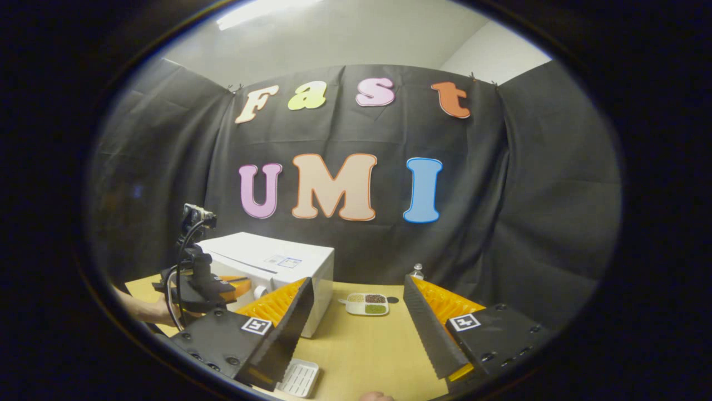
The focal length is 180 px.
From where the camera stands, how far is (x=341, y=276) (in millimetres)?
798

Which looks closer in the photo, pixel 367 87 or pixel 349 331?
pixel 349 331

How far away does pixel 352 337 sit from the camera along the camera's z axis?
0.409 metres

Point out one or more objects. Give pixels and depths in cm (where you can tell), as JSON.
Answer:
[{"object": "white dish", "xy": [299, 377]}, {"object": "food tray", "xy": [366, 304], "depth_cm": 60.2}]

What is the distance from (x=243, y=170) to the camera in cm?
83.8

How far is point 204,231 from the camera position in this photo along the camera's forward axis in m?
0.885

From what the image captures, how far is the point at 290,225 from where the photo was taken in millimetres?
813

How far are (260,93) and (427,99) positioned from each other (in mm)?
1020

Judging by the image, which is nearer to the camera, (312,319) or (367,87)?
(312,319)

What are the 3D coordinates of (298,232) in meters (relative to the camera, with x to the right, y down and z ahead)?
(-0.277, 0.152, 0.810)

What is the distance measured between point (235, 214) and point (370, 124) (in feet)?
2.987

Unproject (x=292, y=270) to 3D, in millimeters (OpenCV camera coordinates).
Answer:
(-162, 191, 402)

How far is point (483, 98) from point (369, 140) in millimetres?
742

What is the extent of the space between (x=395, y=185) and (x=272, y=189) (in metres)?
0.587

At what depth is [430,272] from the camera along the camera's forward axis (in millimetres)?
766

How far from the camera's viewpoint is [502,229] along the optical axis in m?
0.643

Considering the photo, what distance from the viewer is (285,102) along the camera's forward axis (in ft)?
2.622

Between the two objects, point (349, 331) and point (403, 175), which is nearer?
point (349, 331)
